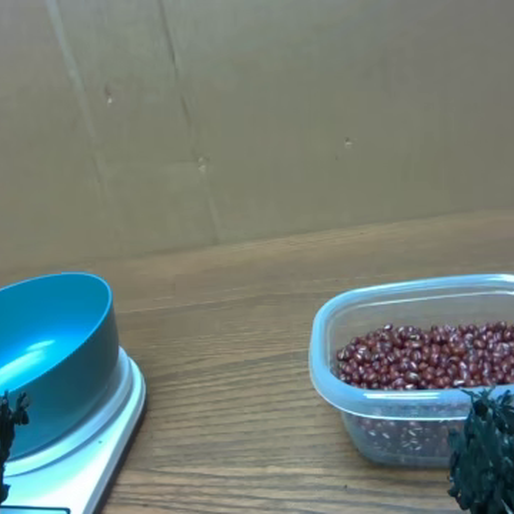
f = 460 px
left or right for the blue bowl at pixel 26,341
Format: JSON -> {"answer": "left"}
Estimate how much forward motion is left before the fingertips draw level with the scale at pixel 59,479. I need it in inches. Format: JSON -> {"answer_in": 5.6}
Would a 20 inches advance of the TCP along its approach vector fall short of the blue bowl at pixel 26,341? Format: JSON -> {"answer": false}
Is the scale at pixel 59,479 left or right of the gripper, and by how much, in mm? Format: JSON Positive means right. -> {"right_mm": -121}
